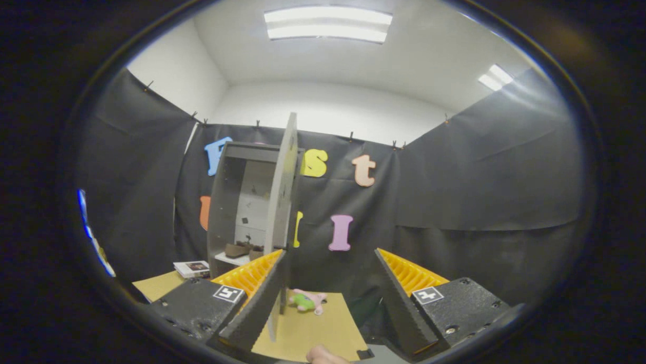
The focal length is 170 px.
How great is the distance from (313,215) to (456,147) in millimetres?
1046

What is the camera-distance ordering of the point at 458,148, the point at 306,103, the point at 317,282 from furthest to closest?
the point at 306,103
the point at 317,282
the point at 458,148

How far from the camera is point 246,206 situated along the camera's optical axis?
93.9 cm

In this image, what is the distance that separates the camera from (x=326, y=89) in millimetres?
1761

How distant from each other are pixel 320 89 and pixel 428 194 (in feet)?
5.78

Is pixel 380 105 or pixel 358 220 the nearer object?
pixel 358 220

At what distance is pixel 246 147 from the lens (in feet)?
2.61

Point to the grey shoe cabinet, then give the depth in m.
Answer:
(235, 204), 0.914 m

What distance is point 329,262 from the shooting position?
3.531 feet

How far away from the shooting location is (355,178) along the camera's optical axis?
1.22 m

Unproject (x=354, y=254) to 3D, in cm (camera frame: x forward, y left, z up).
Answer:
(110.0, -22.5, -59.6)

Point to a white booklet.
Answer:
[192,267]

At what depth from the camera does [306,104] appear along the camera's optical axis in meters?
1.67

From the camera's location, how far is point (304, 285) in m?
1.02

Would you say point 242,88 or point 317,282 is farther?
point 242,88

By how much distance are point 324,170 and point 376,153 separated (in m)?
0.44

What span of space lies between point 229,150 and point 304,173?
56.3cm

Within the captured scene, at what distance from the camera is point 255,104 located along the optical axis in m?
1.69

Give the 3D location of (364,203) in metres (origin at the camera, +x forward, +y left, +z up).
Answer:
(1.171, -0.296, -0.177)
